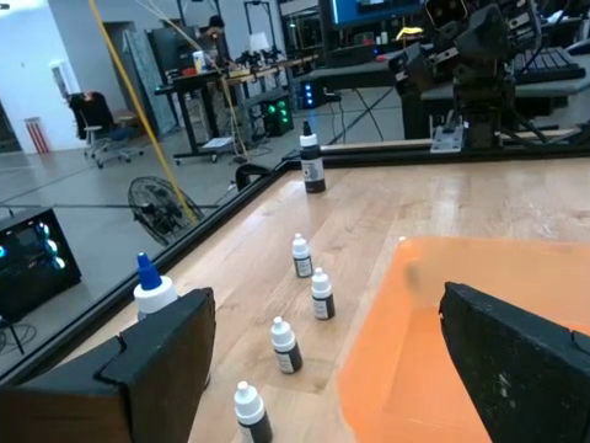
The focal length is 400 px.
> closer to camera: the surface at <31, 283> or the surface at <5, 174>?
surface at <31, 283>
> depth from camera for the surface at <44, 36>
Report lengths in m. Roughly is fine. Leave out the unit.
4.9
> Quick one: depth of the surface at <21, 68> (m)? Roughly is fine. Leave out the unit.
5.0
